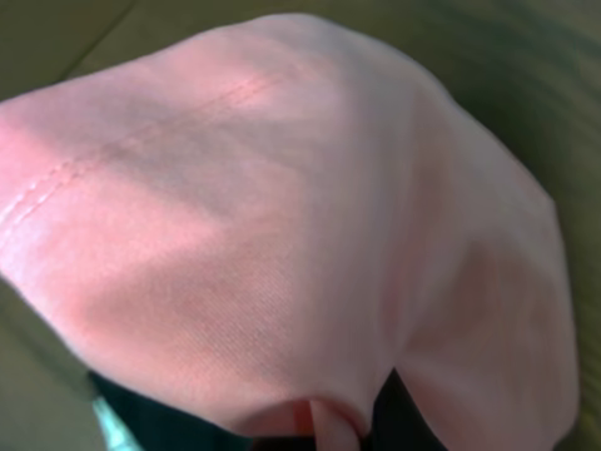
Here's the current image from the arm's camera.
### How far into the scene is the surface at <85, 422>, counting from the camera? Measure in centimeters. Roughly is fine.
Somewhere near 30 cm.

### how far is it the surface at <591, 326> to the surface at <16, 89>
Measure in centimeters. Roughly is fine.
~50 cm

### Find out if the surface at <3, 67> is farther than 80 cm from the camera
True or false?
False

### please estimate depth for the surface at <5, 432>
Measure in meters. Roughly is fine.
Its depth is about 0.31 m.

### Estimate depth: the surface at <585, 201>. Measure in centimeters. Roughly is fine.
The depth is 30 cm.

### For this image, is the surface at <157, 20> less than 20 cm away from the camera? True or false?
False

